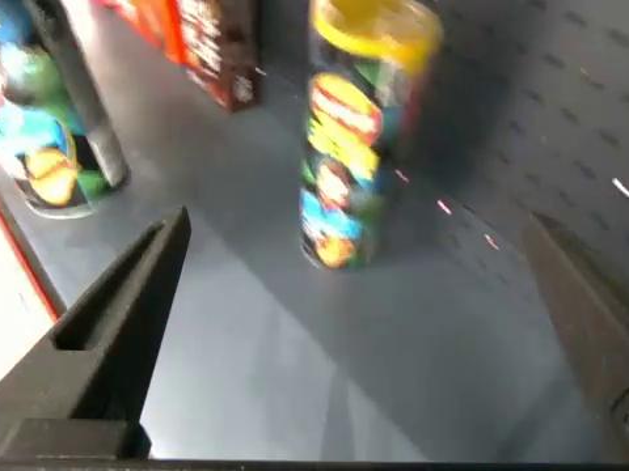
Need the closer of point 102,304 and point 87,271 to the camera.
Looks like point 102,304.
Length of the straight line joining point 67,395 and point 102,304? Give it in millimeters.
Close to 23 mm.
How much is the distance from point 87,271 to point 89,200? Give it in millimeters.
Estimated: 73 mm.
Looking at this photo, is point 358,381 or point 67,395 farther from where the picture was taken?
Probably point 358,381.
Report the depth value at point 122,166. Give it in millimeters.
Its depth is about 404 mm.
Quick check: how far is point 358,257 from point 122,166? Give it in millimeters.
Around 235 mm, point to point.
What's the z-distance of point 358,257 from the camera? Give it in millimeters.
About 369 mm.
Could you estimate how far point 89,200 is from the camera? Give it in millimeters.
Looks like 386 mm.
